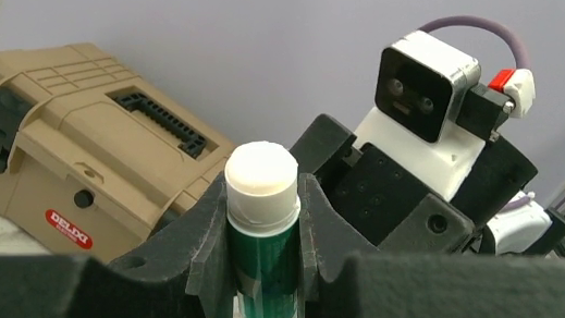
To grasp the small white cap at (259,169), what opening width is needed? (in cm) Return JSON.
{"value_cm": 1.6}
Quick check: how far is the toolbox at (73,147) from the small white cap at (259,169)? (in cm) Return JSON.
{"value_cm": 50.1}
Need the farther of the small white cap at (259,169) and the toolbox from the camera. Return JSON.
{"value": "toolbox"}
